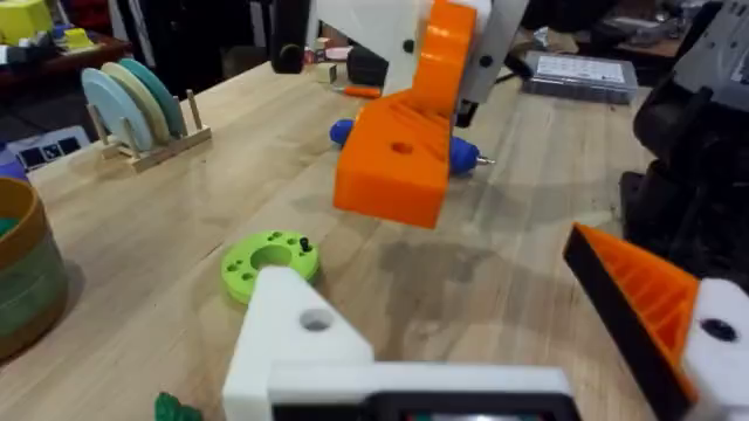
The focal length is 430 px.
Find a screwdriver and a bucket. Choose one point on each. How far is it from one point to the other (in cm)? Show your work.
Screwdriver: at (466, 158), depth ~ 52.6 cm
Bucket: at (32, 268), depth ~ 31.6 cm
Gap in the image plane ~ 38.5 cm
Depth gap = 52.6 - 31.6 = 21.0 cm
Total distance = sqrt(gap in the image plane**2 + depth gap**2) = sqrt(38.5**2 + 21.0**2) = 43.9 cm
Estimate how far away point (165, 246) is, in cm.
43.6
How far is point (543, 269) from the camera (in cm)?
41.2
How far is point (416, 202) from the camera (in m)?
0.146
